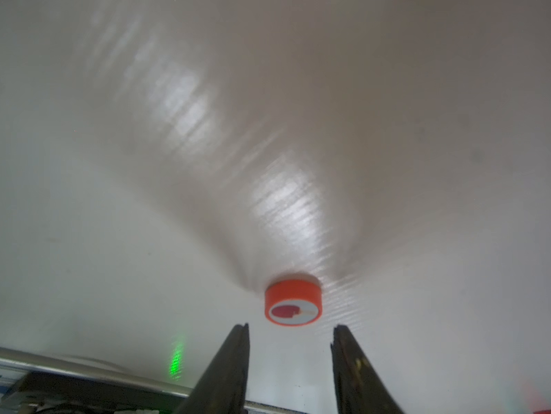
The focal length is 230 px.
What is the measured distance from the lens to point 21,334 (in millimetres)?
135

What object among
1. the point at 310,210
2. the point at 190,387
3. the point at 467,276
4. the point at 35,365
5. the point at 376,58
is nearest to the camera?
the point at 376,58

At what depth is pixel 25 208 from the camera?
0.244ft

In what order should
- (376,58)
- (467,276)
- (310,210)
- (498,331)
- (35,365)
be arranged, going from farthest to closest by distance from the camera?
(35,365) → (498,331) → (467,276) → (310,210) → (376,58)

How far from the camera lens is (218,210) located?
73 mm

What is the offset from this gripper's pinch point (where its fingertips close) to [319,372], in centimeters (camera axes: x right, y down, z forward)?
(2.8, 7.3, 8.7)

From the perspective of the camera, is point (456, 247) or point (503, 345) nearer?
point (456, 247)

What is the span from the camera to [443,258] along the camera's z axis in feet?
0.282

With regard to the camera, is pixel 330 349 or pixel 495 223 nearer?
pixel 495 223

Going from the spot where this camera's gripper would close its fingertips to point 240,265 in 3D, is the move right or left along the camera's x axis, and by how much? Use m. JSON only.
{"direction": "left", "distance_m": 0.020}

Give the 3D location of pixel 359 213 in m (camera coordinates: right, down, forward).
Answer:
(0.027, 0.002, 0.072)

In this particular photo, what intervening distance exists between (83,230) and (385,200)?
0.098 metres

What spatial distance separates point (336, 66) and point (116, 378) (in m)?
0.235

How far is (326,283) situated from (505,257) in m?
0.071

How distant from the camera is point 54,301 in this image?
0.111m

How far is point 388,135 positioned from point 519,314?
13.9 cm

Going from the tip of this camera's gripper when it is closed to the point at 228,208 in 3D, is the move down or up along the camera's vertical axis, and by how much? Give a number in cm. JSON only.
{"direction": "up", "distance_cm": 5.0}

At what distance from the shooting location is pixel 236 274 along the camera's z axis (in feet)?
0.312

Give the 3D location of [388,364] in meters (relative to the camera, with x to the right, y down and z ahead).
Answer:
(0.086, 0.112, 0.169)

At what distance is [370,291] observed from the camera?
10.2 cm

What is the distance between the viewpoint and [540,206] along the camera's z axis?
0.068 meters

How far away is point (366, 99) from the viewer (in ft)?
0.165

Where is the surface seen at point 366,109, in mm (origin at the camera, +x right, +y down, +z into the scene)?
(21, -21, 52)

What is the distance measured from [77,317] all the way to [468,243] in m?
0.177

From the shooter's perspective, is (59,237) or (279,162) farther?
(59,237)

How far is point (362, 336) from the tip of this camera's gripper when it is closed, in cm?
6.4

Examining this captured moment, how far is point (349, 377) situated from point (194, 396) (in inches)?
1.74
